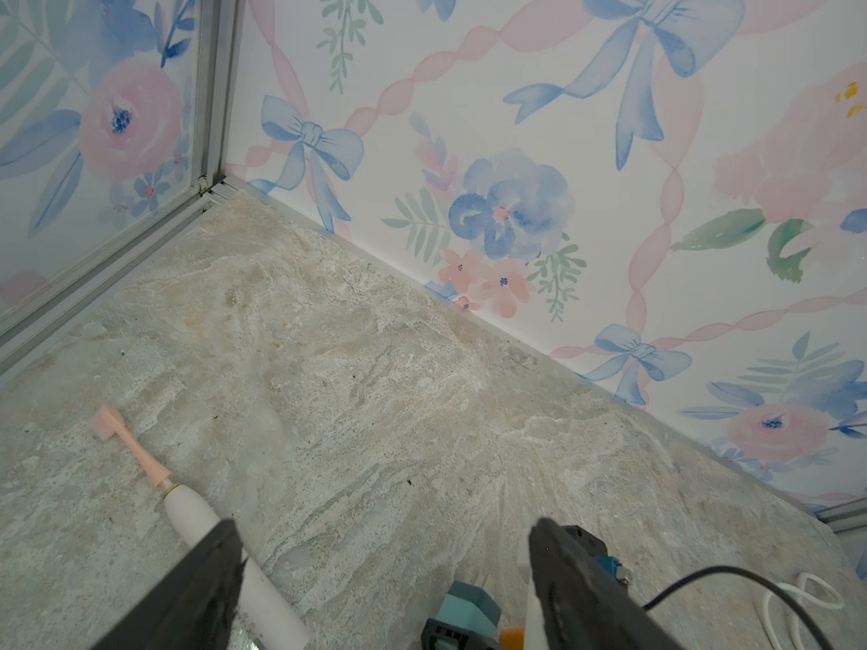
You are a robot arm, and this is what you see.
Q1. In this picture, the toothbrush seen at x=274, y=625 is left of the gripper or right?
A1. left

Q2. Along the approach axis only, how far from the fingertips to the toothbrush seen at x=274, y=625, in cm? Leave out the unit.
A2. 7.9

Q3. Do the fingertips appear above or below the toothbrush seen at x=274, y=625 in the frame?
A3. above

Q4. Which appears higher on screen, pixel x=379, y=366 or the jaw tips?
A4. pixel x=379, y=366

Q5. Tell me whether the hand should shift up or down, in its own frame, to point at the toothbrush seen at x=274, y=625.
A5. down

